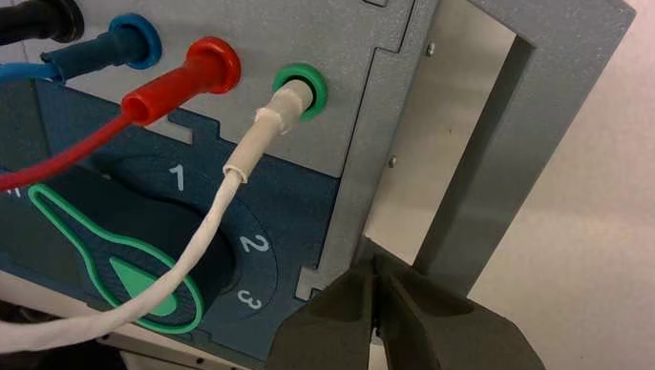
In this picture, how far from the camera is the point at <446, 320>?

Its depth is about 8.4 centimetres.

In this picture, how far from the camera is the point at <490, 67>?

Its depth is about 16.9 centimetres.

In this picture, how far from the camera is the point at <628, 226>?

Its depth is about 18.5 centimetres.

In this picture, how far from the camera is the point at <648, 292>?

Its depth is about 19.9 centimetres.

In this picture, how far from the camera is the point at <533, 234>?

Its depth is about 20.2 centimetres.

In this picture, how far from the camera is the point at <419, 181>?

Its depth is about 20.7 centimetres.

